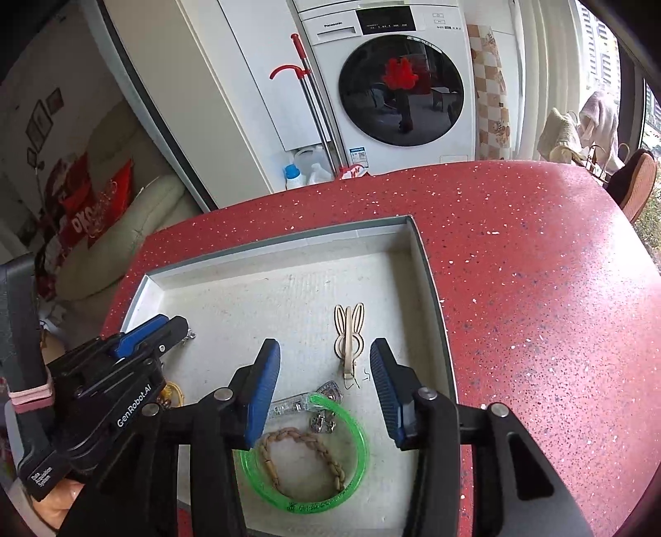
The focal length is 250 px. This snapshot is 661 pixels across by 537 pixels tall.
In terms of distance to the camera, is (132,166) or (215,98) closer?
(215,98)

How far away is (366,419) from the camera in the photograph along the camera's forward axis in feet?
0.45

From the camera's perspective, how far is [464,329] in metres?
0.15

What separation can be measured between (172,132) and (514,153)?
4.851ft

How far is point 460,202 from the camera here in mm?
222

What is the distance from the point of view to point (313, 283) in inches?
8.27

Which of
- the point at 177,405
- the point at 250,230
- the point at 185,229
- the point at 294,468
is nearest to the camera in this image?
the point at 294,468

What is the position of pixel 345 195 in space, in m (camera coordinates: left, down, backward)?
(-0.025, -0.100, -0.280)

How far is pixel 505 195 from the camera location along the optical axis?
0.21m

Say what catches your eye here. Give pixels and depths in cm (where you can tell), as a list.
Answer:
- clear clip (288,405)
- green bangle (359,445)
- cream rabbit-ear hair clip (349,338): 17.0 cm
- braided bracelet (305,438)
- pendant (190,335)
- tray (429,289): 14.3 cm

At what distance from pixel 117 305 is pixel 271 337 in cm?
31.0

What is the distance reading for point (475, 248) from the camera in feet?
0.61

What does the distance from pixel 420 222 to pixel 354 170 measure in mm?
855

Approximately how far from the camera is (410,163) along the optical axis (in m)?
1.00

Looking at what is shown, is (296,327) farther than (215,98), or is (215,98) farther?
(215,98)

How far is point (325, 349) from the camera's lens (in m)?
0.17

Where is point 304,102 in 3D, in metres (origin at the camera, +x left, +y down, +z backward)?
(0.080, -0.745, -0.862)

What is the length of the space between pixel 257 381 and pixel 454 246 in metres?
0.19
